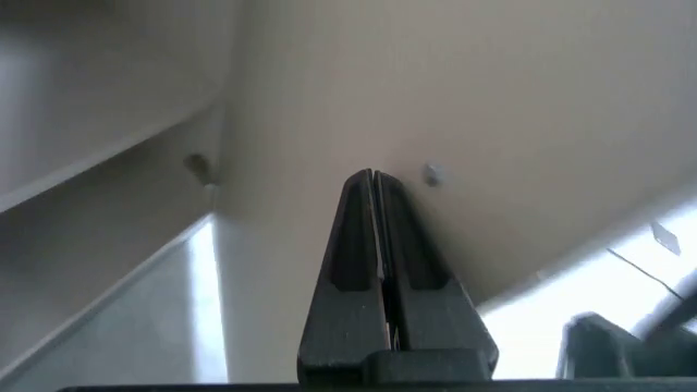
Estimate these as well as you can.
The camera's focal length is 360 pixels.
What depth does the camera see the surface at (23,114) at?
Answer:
331 mm
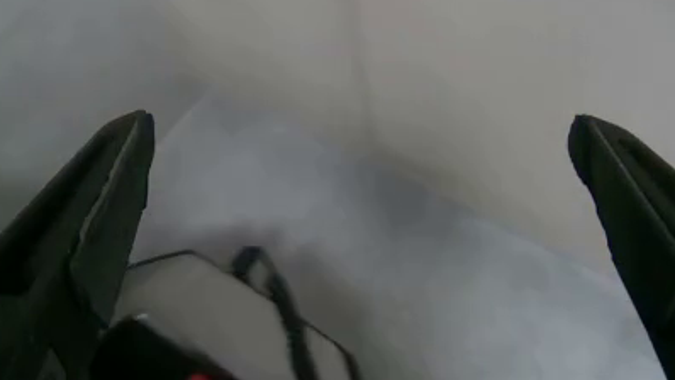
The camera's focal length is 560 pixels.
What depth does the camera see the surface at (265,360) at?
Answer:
676 mm
